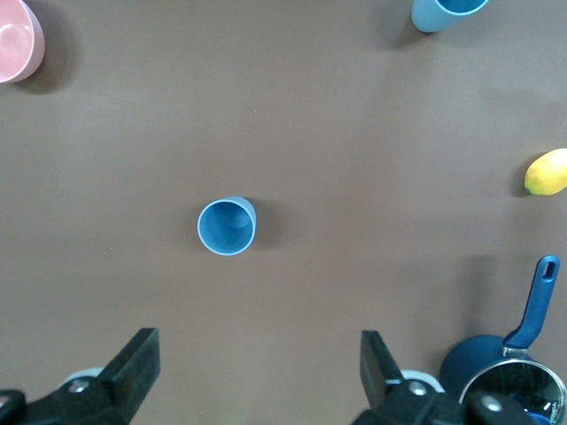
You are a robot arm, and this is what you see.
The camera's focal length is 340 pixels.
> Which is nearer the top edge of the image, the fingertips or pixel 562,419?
the fingertips
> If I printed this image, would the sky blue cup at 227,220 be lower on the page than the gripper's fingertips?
no
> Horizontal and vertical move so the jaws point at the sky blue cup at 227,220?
82 mm left and 2 mm up
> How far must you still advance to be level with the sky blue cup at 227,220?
405 mm
